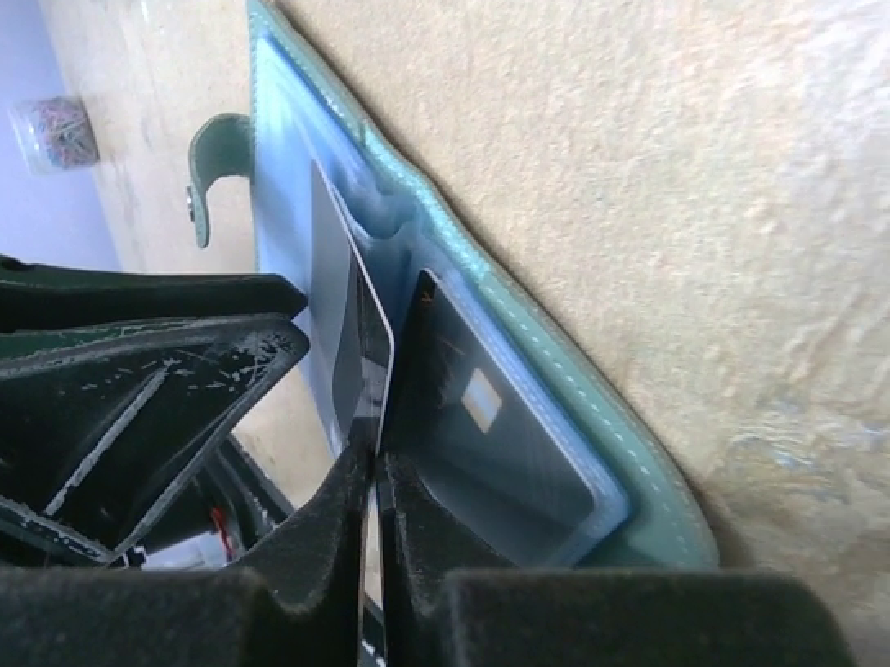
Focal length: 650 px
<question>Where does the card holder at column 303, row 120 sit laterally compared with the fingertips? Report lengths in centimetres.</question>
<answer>Roughly 1.6 cm left.</answer>
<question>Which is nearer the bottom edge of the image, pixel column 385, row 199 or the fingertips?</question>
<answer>The fingertips are nearer the bottom of the image than pixel column 385, row 199.</answer>
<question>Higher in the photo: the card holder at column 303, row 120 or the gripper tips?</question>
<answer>The card holder at column 303, row 120 is higher in the photo.</answer>
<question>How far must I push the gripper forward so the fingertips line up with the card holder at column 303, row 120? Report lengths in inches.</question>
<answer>Approximately 2.2 in.</answer>
